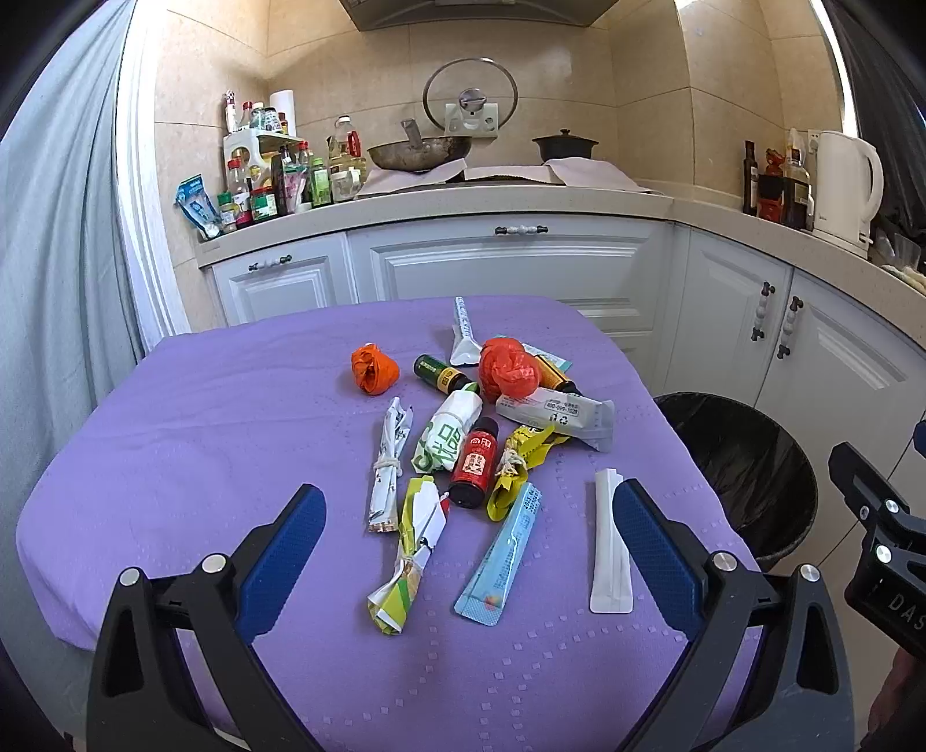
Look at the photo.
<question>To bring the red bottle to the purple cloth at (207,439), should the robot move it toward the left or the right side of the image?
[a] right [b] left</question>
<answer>b</answer>
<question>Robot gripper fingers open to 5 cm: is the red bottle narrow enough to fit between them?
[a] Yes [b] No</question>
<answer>a</answer>
